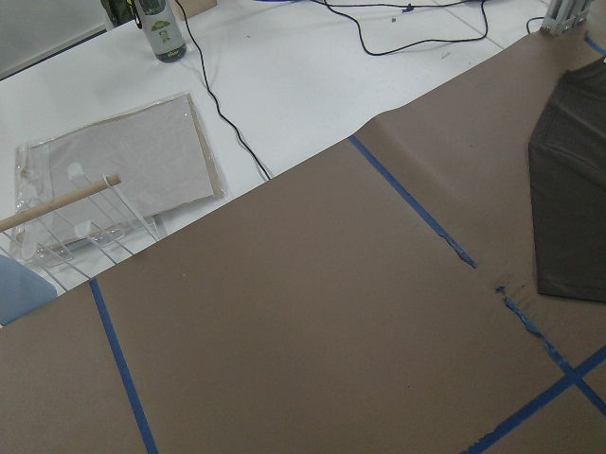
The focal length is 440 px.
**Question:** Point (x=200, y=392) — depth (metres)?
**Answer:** Around 0.482 metres.

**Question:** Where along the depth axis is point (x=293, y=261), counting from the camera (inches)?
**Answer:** 21.6 inches, roughly.

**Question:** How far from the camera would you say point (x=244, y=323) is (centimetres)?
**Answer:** The depth is 51.5 centimetres.

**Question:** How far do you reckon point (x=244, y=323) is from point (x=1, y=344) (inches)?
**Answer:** ~12.1 inches

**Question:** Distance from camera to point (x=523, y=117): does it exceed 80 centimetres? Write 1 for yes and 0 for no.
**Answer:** 0

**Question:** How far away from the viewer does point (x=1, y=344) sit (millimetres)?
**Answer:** Looks like 542 millimetres.

